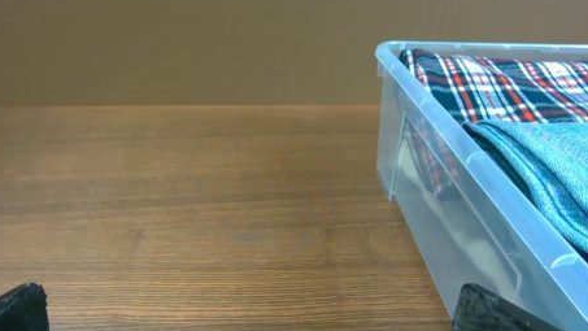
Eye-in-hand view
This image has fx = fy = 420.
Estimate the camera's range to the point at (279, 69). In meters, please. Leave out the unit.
0.601
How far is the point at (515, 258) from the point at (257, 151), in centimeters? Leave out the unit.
33.2
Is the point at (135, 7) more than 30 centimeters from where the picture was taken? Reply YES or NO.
YES.
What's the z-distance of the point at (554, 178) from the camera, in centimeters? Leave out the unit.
23.6
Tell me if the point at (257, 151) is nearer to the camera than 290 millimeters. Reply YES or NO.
NO.
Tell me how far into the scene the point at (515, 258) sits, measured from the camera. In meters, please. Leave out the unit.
0.218
